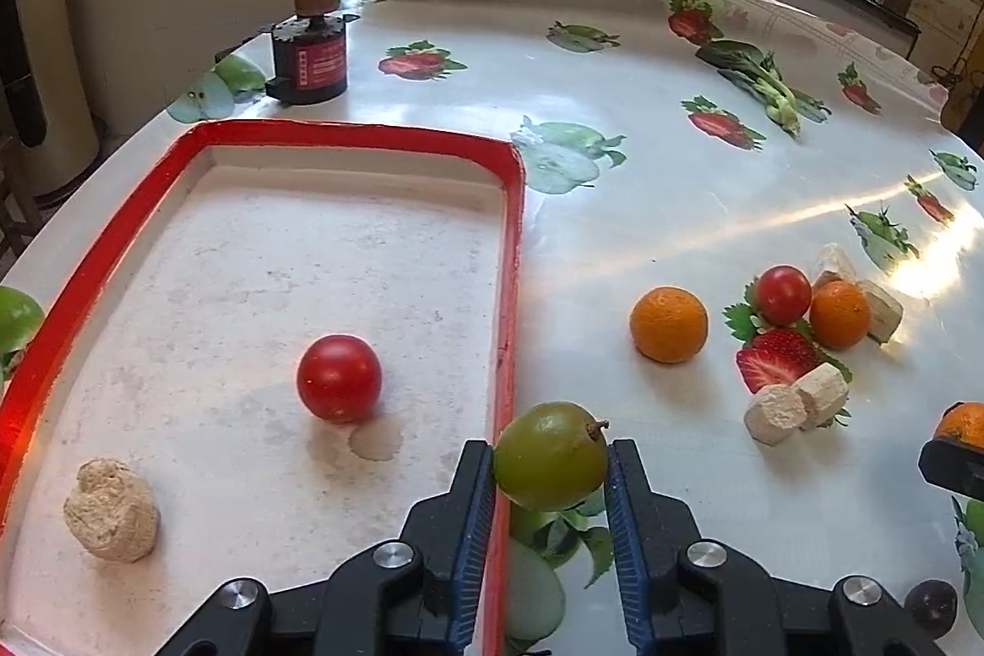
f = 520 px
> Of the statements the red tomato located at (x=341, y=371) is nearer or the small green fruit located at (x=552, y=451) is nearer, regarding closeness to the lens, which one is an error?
The red tomato is nearer
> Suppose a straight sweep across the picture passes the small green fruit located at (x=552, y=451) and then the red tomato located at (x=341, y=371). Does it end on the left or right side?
Left
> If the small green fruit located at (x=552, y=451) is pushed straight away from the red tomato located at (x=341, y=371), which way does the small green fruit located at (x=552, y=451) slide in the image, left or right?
Right
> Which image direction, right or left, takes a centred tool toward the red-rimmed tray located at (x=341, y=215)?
Left
